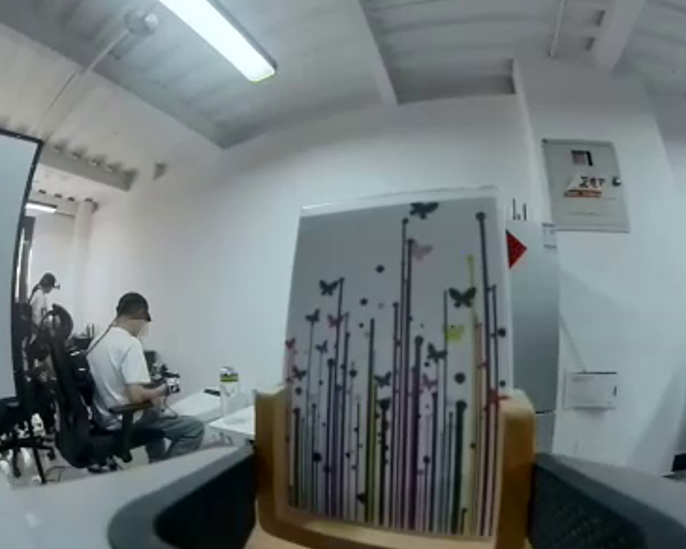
<question>Let me check the distance from the surface at x=280, y=296 to the surface at x=442, y=106. Answer in feet.</question>
<answer>6.1ft.</answer>
<question>How far into the scene is the surface at x=626, y=446, counting from the camera? Answer in feet.</question>
<answer>3.0ft.</answer>
<question>Camera-to-surface at x=280, y=296 range? Answer in feet.</question>
<answer>7.1ft.</answer>
<question>Is the surface at x=442, y=106 more in the foreground than the surface at x=534, y=181? Write 1 for yes and 0 for no.</question>
<answer>0</answer>
<question>Depth check: is the surface at x=611, y=360 in front of the surface at x=485, y=177 from the camera's point of view? Write 1 for yes and 0 for no.</question>
<answer>1</answer>
<question>what is distance of the surface at x=282, y=179 to the camera
Answer in feet.</question>
<answer>7.7ft.</answer>
